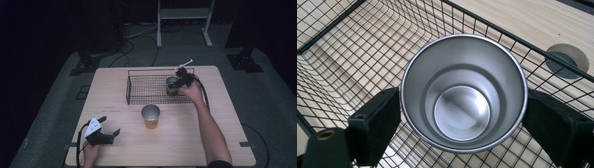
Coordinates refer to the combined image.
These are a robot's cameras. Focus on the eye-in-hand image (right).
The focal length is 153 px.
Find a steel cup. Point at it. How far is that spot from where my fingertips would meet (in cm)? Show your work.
Where the fingertips would meet: pixel (457, 92), depth ≈ 11.2 cm
Steel cup: pixel (464, 92), depth ≈ 12.3 cm
Ahead = object depth - fingertip depth = 12.3 - 11.2 = 1.1 cm
Right of the fingertips ≈ 0.6 cm
Down from the fingertips ≈ 0.1 cm
Distance = √(ahead² + right² + down²) = √(1.1² + 0.6² + 0.1²) = 1.3 cm
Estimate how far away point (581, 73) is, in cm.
10.3
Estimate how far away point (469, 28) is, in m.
0.215
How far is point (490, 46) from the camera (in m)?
0.092
